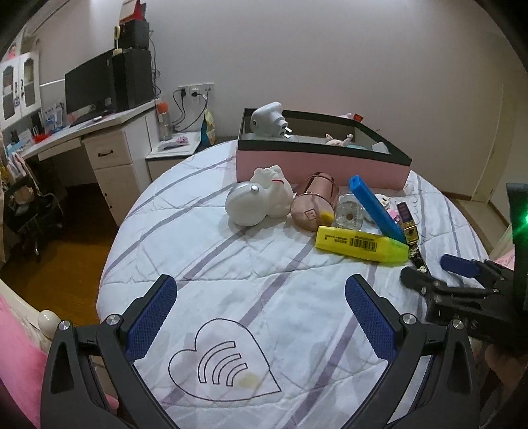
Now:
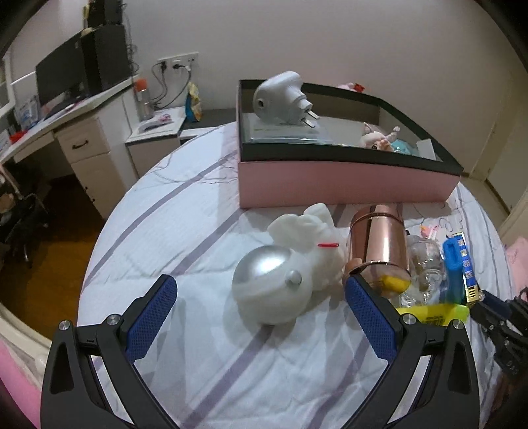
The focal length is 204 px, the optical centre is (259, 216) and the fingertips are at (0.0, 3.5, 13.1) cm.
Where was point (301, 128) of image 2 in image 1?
[281, 138]
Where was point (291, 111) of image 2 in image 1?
[273, 127]
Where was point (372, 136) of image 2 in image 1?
[331, 142]
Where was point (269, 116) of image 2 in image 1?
[260, 132]
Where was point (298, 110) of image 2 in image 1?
[278, 126]
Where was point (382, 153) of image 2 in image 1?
[334, 147]
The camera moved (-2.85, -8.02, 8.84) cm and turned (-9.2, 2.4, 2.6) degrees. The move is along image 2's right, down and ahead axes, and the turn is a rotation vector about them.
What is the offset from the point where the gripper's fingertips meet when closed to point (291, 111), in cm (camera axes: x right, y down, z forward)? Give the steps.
Same point in image 1: (273, 127)
Lens distortion: too large to triangulate
Depth by eye ≈ 18.3 cm
Right of the camera ≈ 3.3 cm
Down from the camera ≈ -10.6 cm
Offset = (right, down, depth) - fingertips = (3.3, -10.6, 18.3) - (0.0, 3.5, 13.1) = (3.3, -14.1, 5.2) cm
Between the fingers? no
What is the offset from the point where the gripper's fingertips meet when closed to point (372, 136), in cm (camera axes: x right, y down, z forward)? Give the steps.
Same point in image 1: (331, 142)
Lens distortion: too large to triangulate
Depth by eye ≈ 18.9 cm
Right of the camera ≈ 12.7 cm
Down from the camera ≈ -9.0 cm
Offset = (right, down, depth) - fingertips = (12.7, -9.0, 18.9) - (0.0, 3.5, 13.1) = (12.7, -12.5, 5.8) cm
Between the fingers? no
